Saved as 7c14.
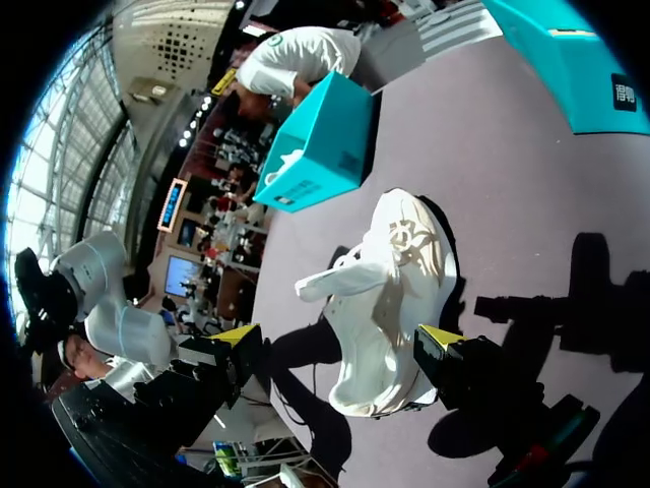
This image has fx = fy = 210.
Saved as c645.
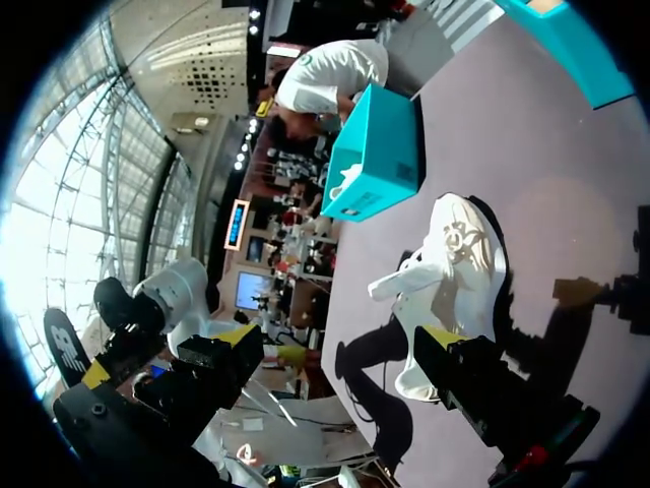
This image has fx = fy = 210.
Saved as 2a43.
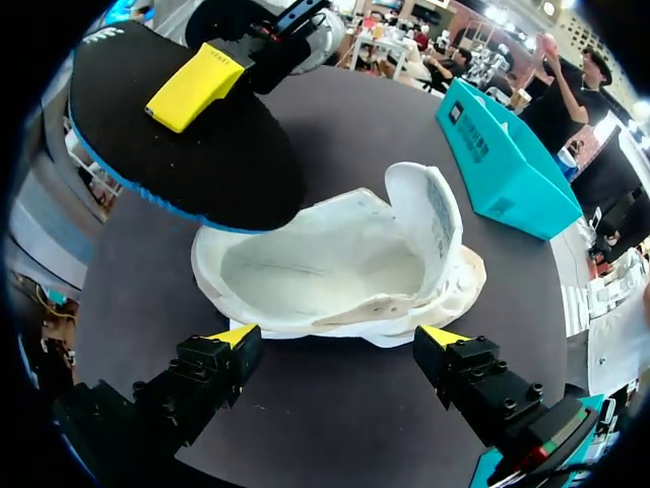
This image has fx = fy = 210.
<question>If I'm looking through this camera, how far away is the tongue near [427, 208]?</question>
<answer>About 0.108 metres.</answer>
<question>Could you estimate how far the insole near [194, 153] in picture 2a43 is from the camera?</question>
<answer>I'd estimate 0.058 metres.</answer>
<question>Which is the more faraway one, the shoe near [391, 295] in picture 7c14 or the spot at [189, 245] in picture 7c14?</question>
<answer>The spot at [189, 245] in picture 7c14 sits farther back.</answer>
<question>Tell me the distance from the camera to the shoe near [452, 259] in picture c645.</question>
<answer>Roughly 0.220 metres from the viewpoint.</answer>
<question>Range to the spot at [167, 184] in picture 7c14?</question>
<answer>About 4.371 metres.</answer>
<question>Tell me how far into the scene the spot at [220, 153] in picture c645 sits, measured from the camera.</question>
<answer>Estimated at 5.292 metres.</answer>
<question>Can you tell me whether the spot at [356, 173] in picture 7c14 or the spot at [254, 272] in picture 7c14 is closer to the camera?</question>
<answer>The spot at [356, 173] in picture 7c14.</answer>
